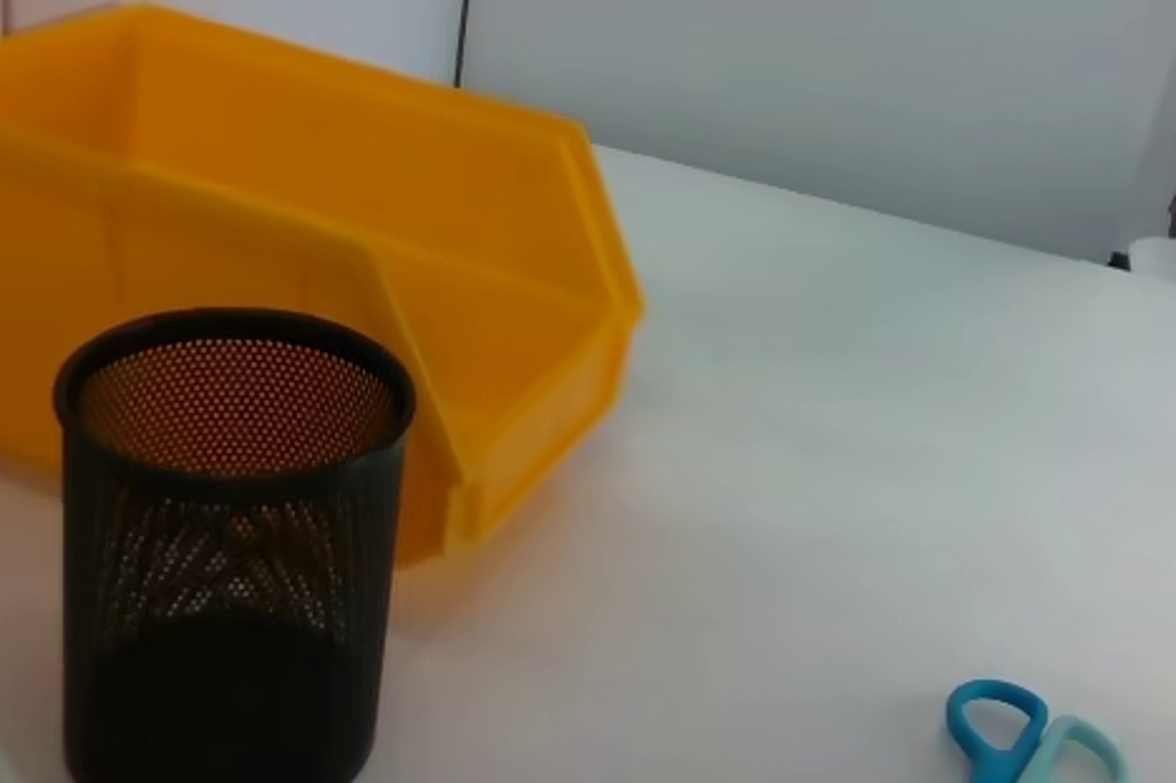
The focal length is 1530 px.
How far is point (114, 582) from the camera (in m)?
0.345
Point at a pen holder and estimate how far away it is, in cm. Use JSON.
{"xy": [230, 439], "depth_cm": 40.7}
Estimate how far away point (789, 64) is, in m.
0.867
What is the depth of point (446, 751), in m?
0.409
